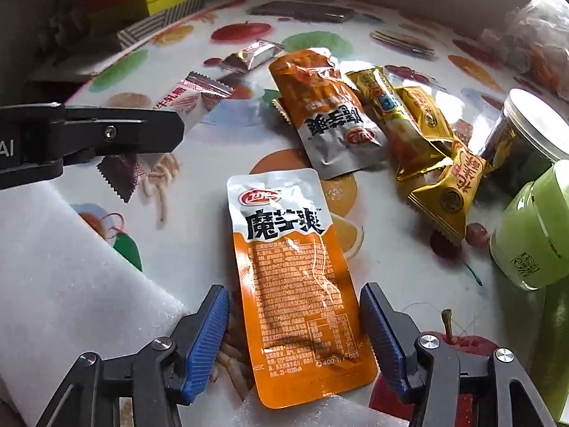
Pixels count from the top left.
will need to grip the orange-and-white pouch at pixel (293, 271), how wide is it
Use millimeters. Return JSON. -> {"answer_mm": 51}
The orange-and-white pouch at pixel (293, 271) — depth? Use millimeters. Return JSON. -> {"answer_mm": 123}
